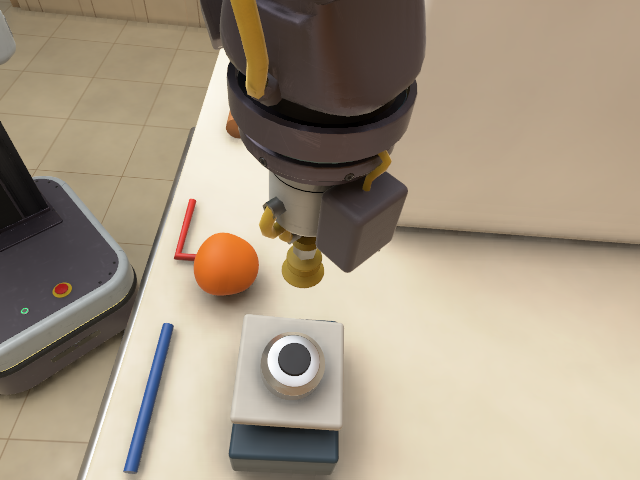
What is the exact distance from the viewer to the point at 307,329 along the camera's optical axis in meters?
0.394

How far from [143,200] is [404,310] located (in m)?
1.506

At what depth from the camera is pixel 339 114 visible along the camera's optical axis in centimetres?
13.8

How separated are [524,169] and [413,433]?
0.308 m

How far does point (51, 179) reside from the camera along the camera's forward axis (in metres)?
1.466

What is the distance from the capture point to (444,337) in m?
0.500

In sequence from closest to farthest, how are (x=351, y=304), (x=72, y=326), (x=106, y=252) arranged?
(x=351, y=304) < (x=72, y=326) < (x=106, y=252)

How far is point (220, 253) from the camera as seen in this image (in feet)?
1.520

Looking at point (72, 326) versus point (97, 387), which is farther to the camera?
point (97, 387)

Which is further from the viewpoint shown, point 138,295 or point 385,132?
point 138,295

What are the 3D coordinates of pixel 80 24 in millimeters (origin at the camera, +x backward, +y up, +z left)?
(-2556, 1224, 1360)

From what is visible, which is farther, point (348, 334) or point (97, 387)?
point (97, 387)

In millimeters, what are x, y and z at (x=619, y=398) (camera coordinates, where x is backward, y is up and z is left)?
(-473, -167, -315)

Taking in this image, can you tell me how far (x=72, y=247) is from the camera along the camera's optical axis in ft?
4.288

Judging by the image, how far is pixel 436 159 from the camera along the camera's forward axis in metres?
0.496

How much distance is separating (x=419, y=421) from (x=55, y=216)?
131.2 centimetres

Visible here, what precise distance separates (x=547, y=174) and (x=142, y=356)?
0.481m

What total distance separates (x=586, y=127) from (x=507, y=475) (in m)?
0.349

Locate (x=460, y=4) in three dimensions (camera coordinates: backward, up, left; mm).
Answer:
(-368, 193, -115)

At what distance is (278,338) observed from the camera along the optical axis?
0.365 m

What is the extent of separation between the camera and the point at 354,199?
17.6 cm

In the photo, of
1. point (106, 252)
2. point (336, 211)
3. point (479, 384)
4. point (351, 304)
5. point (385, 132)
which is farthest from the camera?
point (106, 252)

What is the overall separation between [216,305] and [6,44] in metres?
0.727
